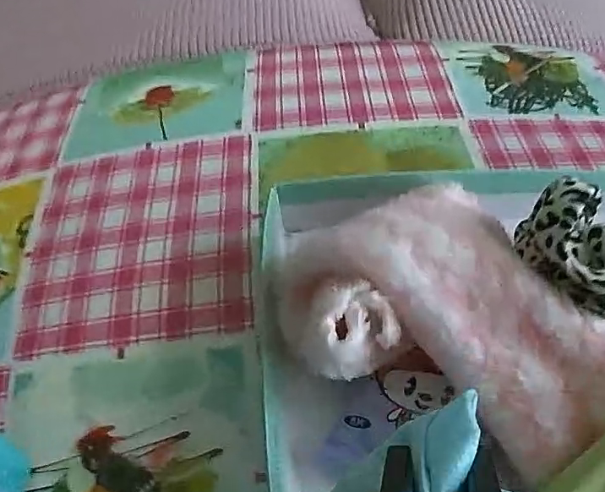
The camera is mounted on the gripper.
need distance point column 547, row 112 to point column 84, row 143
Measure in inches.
That's roughly 11.2 inches.
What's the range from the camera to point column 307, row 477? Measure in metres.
The depth is 0.167 metres.
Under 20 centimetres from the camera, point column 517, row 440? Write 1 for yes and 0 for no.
1
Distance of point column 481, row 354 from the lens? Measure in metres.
That's 0.148 metres.
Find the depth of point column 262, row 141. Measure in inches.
I'd say 11.2 inches.
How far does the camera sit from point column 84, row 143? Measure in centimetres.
Point column 84, row 143 sits about 29.9 centimetres away.
